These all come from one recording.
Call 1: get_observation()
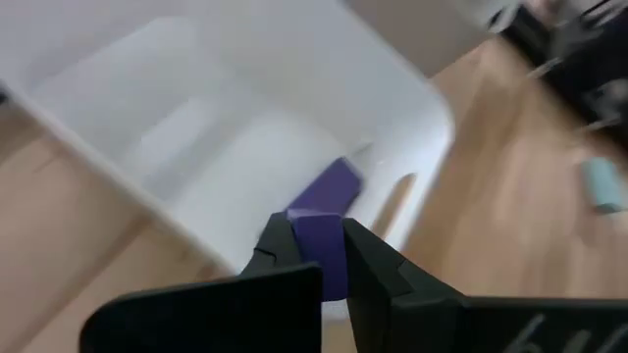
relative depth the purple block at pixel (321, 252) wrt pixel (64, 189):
-6.9 centimetres
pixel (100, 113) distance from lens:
17.7 centimetres
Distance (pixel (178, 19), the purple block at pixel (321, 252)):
20.1 centimetres
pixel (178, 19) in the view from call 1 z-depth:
21.2 centimetres
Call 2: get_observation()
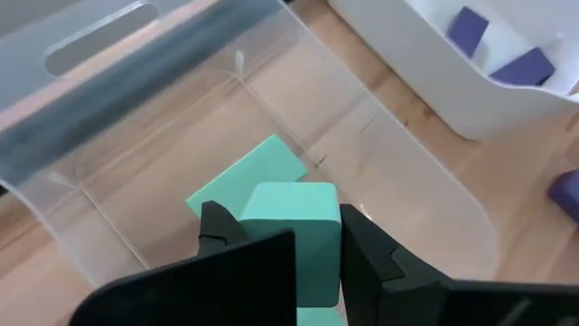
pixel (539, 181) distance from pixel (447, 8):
16.0 centimetres
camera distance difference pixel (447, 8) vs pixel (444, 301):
23.1 centimetres
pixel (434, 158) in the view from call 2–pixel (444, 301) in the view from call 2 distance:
21.2 centimetres
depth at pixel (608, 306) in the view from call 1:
3.7 centimetres
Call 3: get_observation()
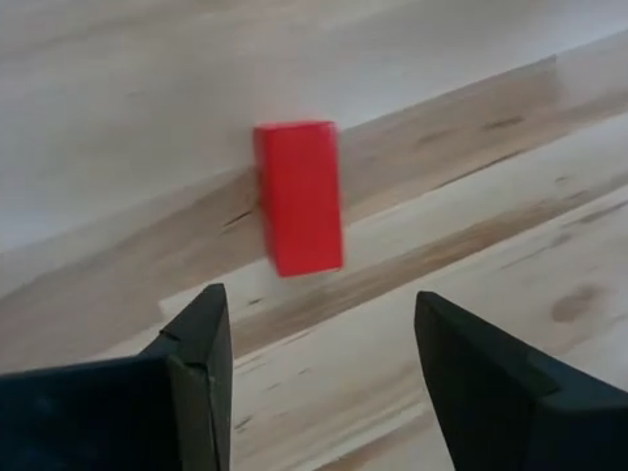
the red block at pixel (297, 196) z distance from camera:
17.2 centimetres
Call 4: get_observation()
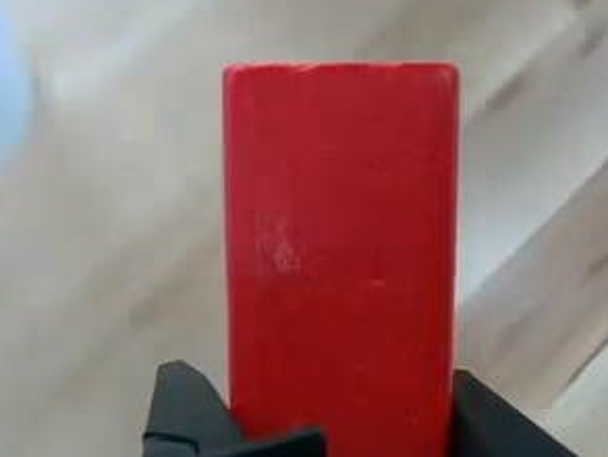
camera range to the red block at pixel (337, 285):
8.1 centimetres
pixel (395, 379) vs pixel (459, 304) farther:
Pixel (459, 304)
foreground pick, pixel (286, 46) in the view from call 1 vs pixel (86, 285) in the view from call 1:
Pixel (86, 285) in the view from call 1
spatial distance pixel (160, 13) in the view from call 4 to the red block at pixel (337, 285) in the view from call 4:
17.7 centimetres
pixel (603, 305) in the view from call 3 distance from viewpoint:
27.2 centimetres
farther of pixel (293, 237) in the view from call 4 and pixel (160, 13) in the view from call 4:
Pixel (160, 13) in the view from call 4
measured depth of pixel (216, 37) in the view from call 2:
21.5 centimetres
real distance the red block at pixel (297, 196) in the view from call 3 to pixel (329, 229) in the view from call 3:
1.9 centimetres
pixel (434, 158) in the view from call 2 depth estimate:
22.8 centimetres
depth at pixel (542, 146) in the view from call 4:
22.8 centimetres
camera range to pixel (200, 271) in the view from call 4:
21.6 centimetres
